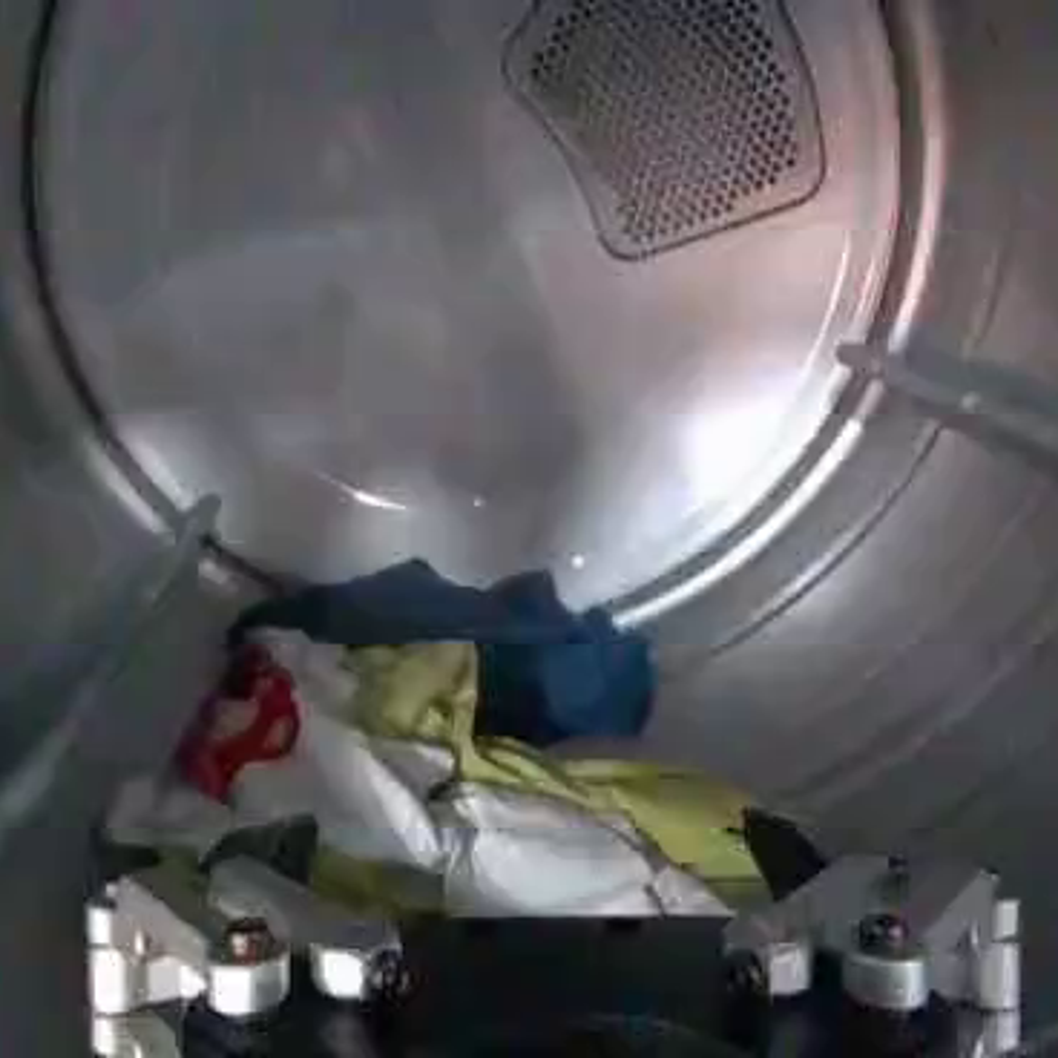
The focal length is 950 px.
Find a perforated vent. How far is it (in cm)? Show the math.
Pixel: (674, 110)
Opposite edges: (554, 141), (805, 58)
Apparent span = √((805 − 554)² + (141 − 58)²) = 264 px
Actual span ≈ 15.9 cm
Depth = focal length × actual span ÷ apparent span = 950 × 15.9 ÷ 264 = 57.2 cm
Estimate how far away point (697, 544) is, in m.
0.643
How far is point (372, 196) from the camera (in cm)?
62.3
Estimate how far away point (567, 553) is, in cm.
68.7
